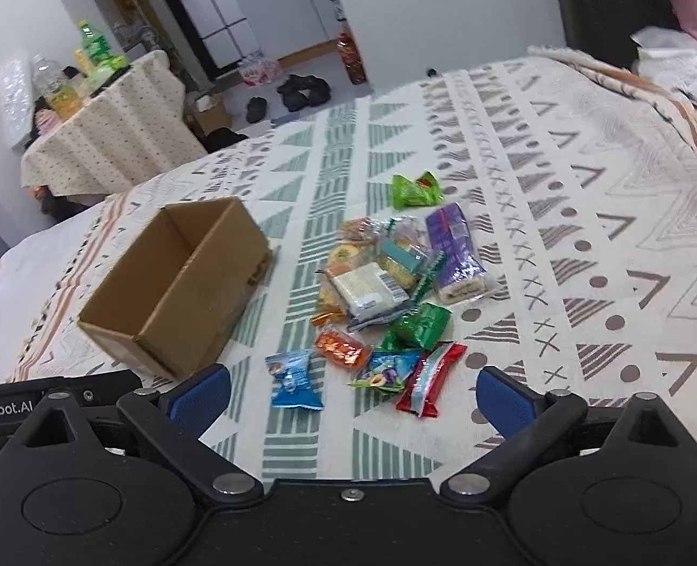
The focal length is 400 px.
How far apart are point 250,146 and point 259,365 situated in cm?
52.2

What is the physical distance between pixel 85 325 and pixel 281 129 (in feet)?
1.799

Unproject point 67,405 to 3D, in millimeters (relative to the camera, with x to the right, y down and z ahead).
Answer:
(-65, 29, 73)

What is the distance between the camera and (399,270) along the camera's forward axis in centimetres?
36.9

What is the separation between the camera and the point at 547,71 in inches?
20.89

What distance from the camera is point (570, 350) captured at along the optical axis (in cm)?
27.7

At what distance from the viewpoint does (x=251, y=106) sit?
2.057 metres

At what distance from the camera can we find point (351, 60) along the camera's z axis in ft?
5.902

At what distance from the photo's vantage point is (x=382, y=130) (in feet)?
1.980

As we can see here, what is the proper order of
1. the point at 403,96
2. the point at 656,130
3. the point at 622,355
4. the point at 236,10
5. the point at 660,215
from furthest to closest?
the point at 236,10 → the point at 403,96 → the point at 656,130 → the point at 660,215 → the point at 622,355

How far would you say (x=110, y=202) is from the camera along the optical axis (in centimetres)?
87.2

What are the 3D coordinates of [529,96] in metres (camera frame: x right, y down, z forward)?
(0.273, -0.280, 0.511)

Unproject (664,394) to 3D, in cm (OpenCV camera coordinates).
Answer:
(23.2, 8.5, 21.9)

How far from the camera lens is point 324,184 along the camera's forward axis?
0.566 meters

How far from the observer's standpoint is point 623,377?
24.3 cm

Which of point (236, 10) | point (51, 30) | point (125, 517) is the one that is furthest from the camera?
point (236, 10)

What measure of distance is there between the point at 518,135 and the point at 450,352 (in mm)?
329

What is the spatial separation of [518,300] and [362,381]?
150mm

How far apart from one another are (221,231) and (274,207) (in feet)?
0.589

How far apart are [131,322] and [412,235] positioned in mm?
361

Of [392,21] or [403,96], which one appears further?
[392,21]

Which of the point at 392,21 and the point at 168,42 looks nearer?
the point at 392,21

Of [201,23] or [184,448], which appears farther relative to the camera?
[201,23]
